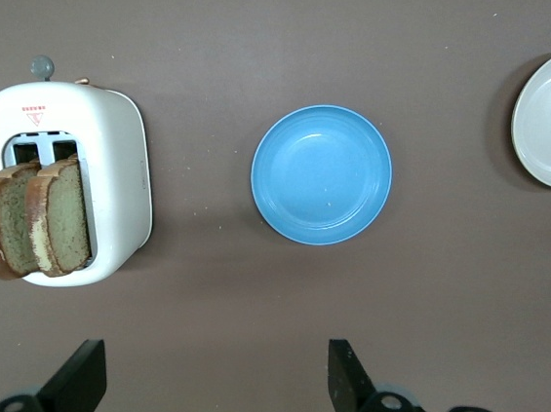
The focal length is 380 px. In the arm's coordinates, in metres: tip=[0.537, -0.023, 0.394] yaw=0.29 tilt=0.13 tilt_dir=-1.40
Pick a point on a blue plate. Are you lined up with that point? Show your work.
Blue plate: at (322, 173)
Spot straight below the gripper: (239, 187)
Gap right in the image ≈ 0.120 m
Gap up in the image ≈ 0.018 m
Image right, in the arm's axes = (cos(yaw), sin(yaw)) = (cos(0.29), sin(0.29)) = (0.958, 0.286)
Image up, in the arm's axes = (-sin(yaw), cos(yaw)) = (-0.286, 0.958)
Move = gap right * image right + gap up * image up = 0.120 * (0.958, 0.286) + 0.018 * (-0.286, 0.958) = (0.110, 0.052) m
Goal = tip + move = (0.537, -0.023) + (0.110, 0.052) = (0.647, 0.029) m
Distance to move = sqrt(0.110^2 + 0.052^2) = 0.122 m
Lined up (within 0.02 m)? 0.122 >= 0.02, so no
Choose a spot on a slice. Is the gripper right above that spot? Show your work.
Slice: at (1, 230)
Spot straight below the gripper: (239, 187)
Gap right in the image ≈ -0.208 m
Gap up in the image ≈ 0.005 m, after correcting for the viewing angle (in raw pixels, the point is below the landing spot)
Image right, in the arm's axes = (cos(yaw), sin(yaw)) = (cos(0.29), sin(0.29)) = (0.958, 0.286)
Image up, in the arm's axes = (-sin(yaw), cos(yaw)) = (-0.286, 0.958)
Move = gap right * image right + gap up * image up = -0.208 * (0.958, 0.286) + 0.005 * (-0.286, 0.958) = (-0.201, -0.055) m
Goal = tip + move = (0.537, -0.023) + (-0.201, -0.055) = (0.336, -0.078) m
Distance to move = sqrt((-0.201)^2 + (-0.055)^2) = 0.208 m
Lined up (within 0.02 m)? 0.208 >= 0.02, so no
